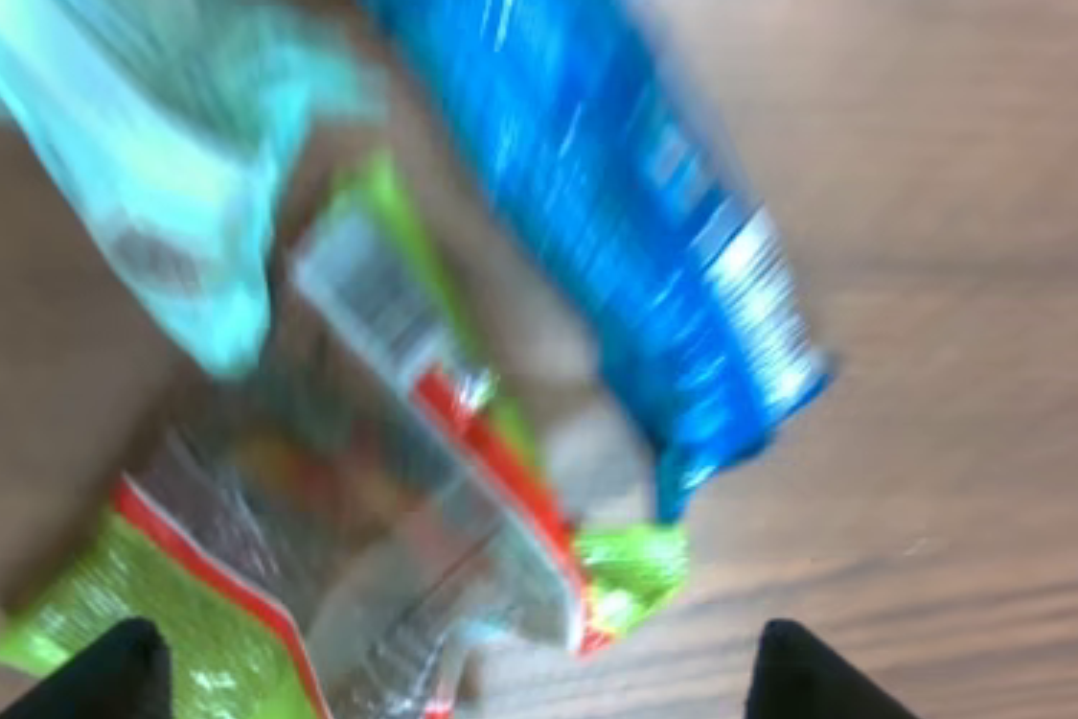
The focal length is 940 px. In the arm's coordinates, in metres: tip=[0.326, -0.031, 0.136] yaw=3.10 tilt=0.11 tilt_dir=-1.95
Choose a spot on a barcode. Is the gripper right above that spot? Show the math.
Barcode: at (357, 280)
Going straight down, the gripper lands at: (424, 310)
Error right in the image ≈ -0.015 m
Error up in the image ≈ 0.005 m
Image right, in the arm's axes = (cos(yaw), sin(yaw)) = (cos(3.10), sin(3.10)) = (-0.999, 0.042)
Image up, in the arm's axes = (-sin(yaw), cos(yaw)) = (-0.042, -0.999)
Move = error right × image right + error up × image up = -0.015 × (-0.999, 0.042) + 0.005 × (-0.042, -0.999) = (0.015, -0.006) m
New position = tip + move = (0.326, -0.031) + (0.015, -0.006) = (0.341, -0.037) m
Length of the move = √(0.015² + (-0.006)²) = 0.016 m
Lined up (within 0.02 m)? 0.016 < 0.02, so yes
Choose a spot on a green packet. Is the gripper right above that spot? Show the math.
Green packet: at (337, 542)
Going straight down, the gripper lands at: (424, 310)
Error right in the image ≈ -0.019 m
Error up in the image ≈ -0.046 m
Image right, in the arm's axes = (cos(yaw), sin(yaw)) = (cos(3.10), sin(3.10)) = (-0.999, 0.042)
Image up, in the arm's axes = (-sin(yaw), cos(yaw)) = (-0.042, -0.999)
Move = error right × image right + error up × image up = -0.019 × (-0.999, 0.042) + (-0.046) × (-0.042, -0.999) = (0.021, 0.045) m
New position = tip + move = (0.326, -0.031) + (0.021, 0.045) = (0.347, 0.014) m
Length of the move = √(0.021² + 0.045²) = 0.050 m
Lined up (within 0.02 m)? 0.050 ≥ 0.02, so no
